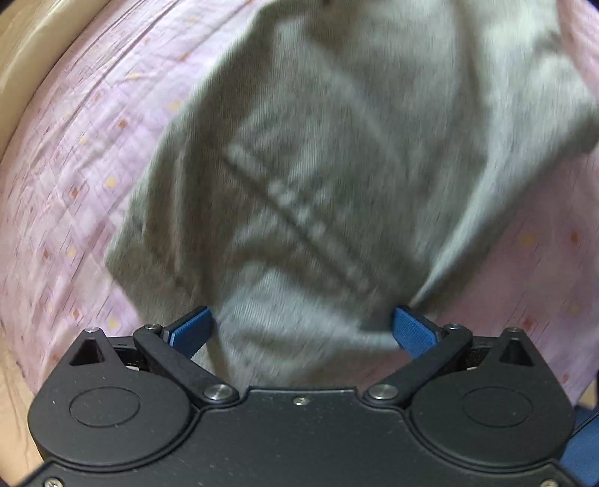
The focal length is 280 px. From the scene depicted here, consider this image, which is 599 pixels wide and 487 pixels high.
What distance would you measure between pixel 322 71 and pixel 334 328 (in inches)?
4.86

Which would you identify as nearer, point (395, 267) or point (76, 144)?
point (395, 267)

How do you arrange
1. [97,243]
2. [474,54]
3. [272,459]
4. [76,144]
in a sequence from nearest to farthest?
[272,459] → [474,54] → [97,243] → [76,144]

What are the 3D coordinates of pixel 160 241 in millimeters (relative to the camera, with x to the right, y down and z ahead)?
(-69, -2, 124)

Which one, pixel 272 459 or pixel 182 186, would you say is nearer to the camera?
pixel 272 459

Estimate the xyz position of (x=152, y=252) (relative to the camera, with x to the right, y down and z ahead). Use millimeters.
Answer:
(-74, 4, 124)

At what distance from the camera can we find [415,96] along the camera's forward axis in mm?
116

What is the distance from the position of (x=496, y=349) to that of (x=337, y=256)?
0.247 feet

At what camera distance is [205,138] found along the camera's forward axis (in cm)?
12.1

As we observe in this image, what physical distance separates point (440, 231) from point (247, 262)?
0.292ft

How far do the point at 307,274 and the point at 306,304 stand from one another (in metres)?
0.01

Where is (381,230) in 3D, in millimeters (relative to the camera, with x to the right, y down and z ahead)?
(35, -7, 119)

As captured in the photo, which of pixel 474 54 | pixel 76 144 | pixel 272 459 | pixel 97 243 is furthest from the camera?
pixel 76 144

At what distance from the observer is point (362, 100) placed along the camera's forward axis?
0.387 feet

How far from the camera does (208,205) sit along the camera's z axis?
12.2cm

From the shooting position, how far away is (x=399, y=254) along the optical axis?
0.12 meters

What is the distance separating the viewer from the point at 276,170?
0.394 feet

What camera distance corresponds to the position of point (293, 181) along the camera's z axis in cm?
12.0

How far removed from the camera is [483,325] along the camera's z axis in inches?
5.46

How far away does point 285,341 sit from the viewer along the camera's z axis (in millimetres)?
123

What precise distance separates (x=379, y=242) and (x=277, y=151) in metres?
0.06

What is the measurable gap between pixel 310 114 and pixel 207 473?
0.434 feet

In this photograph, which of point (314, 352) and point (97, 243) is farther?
point (97, 243)
